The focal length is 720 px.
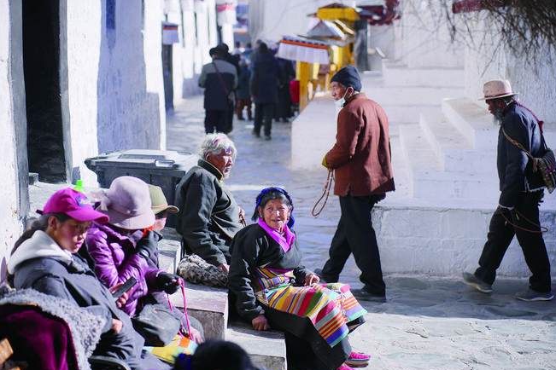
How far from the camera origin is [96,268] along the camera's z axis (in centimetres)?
351

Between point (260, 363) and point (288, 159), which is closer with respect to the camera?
point (260, 363)

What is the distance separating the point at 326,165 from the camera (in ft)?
19.2

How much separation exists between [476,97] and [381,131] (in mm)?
3937

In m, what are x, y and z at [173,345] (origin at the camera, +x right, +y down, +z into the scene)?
(-0.53, 0.82, 3.69)

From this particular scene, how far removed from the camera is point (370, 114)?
226 inches

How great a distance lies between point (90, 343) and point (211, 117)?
10791 millimetres

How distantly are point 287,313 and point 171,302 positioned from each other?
70 cm

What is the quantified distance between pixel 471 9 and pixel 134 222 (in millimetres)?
2754

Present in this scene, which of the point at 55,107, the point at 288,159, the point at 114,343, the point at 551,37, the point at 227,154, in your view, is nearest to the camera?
the point at 114,343

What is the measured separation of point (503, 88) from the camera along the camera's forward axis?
5.66 m

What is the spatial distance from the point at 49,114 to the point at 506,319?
3.96m

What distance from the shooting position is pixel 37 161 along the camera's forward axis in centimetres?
589

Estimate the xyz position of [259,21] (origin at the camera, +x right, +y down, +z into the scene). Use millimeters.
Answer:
(-1045, -9095, 40079)

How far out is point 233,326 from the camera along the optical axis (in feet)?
14.7

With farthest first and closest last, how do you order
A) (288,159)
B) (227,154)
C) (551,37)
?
(288,159), (227,154), (551,37)

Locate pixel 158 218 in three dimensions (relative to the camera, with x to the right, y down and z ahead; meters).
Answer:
(-0.69, 0.19, 4.15)

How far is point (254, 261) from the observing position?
14.3ft

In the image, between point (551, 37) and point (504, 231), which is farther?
point (504, 231)

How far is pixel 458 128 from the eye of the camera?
8.68 meters

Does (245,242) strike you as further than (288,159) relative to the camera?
No

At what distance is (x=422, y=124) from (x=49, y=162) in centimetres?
613

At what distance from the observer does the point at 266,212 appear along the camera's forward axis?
14.4 feet
